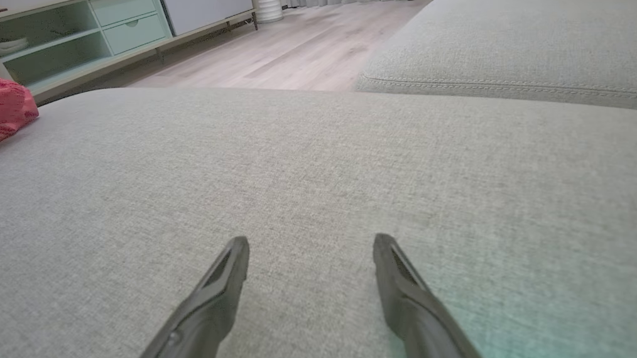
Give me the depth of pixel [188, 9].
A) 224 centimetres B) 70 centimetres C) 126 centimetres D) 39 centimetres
A)
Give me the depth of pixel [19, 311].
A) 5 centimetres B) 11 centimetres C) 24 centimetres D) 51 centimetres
B)
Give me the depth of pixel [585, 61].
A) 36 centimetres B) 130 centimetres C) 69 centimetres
A)
